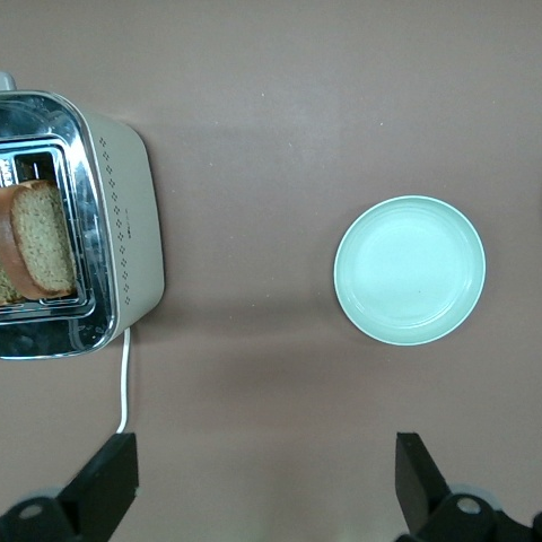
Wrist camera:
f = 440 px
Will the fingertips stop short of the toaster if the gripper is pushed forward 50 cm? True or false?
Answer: false
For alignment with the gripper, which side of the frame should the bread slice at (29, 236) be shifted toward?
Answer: right
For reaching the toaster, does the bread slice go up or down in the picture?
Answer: up
